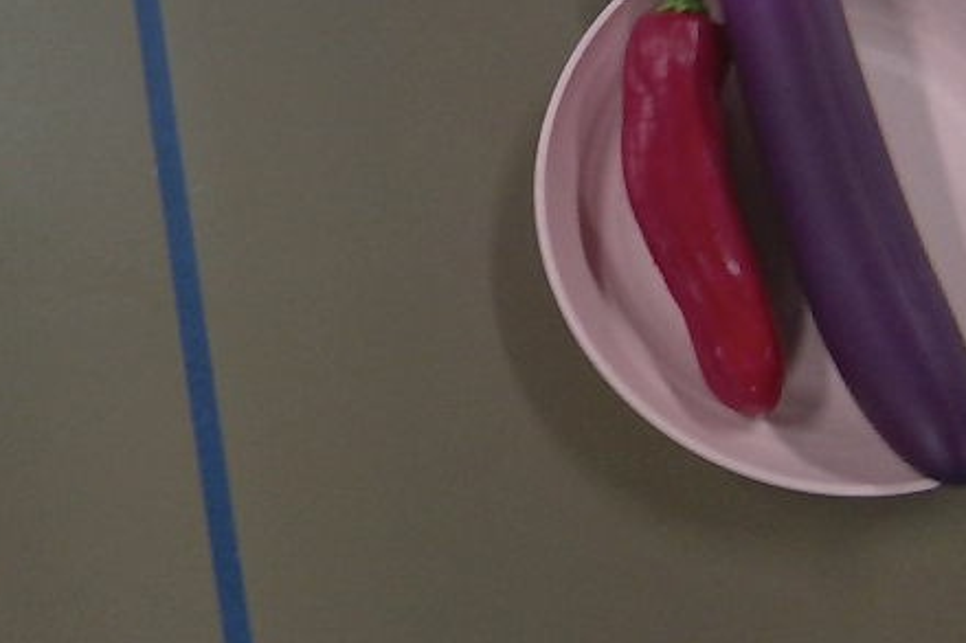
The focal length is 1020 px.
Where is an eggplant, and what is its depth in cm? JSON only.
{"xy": [870, 284], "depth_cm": 31.9}
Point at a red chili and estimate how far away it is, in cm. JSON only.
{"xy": [683, 205], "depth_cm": 33.3}
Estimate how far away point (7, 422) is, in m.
0.38
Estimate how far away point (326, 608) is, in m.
0.36
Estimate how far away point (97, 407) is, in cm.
37.5
